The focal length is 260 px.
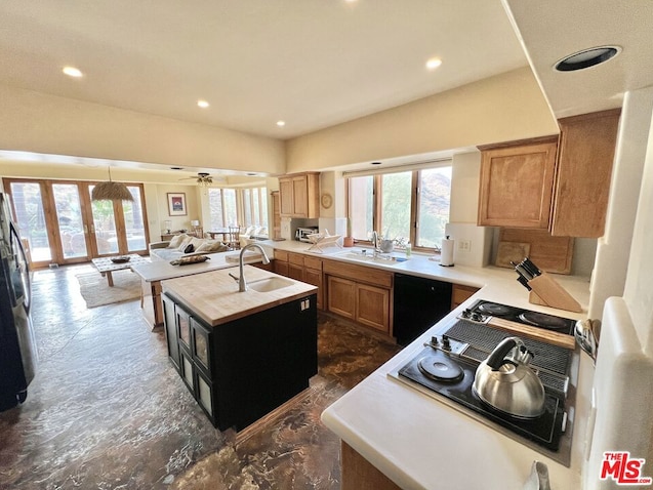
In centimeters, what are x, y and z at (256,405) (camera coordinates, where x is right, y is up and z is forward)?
(-50, -116, 192)

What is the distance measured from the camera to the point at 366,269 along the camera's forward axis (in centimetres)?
299

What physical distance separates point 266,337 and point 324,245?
201 centimetres

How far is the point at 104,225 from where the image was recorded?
289 inches

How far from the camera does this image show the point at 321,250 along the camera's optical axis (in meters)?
3.67

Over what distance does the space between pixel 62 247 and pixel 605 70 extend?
972cm

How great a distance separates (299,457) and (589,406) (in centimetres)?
157

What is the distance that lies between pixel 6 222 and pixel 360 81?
3.16 meters

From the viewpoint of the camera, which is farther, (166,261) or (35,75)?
(166,261)

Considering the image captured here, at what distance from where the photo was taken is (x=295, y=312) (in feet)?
6.70

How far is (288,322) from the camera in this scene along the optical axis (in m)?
2.01

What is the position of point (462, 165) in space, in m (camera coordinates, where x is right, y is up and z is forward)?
(1.39, 0.81, 2.70)

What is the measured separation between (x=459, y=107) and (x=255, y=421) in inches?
122

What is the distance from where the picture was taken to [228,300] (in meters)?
1.91

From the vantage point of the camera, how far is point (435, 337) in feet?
4.10

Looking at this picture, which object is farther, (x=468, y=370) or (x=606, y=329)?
(x=468, y=370)

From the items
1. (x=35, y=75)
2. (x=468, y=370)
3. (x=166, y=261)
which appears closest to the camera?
(x=468, y=370)

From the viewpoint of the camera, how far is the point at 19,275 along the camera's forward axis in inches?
88.1

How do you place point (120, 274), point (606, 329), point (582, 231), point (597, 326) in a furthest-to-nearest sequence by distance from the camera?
point (120, 274) → point (582, 231) → point (597, 326) → point (606, 329)

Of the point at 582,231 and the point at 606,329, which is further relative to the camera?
the point at 582,231

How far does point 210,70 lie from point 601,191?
9.08 feet

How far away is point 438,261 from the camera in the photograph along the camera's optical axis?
2915 millimetres

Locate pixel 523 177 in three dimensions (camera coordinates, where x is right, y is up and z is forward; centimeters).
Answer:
(155, 53, 207)
